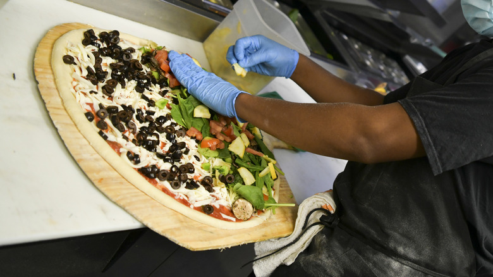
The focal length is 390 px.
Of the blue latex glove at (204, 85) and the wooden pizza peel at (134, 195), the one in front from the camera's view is the wooden pizza peel.
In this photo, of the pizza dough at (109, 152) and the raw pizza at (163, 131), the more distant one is the raw pizza.
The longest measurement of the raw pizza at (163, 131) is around 46.0 centimeters.
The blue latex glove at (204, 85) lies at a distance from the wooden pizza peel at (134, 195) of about 25.1 centimeters.
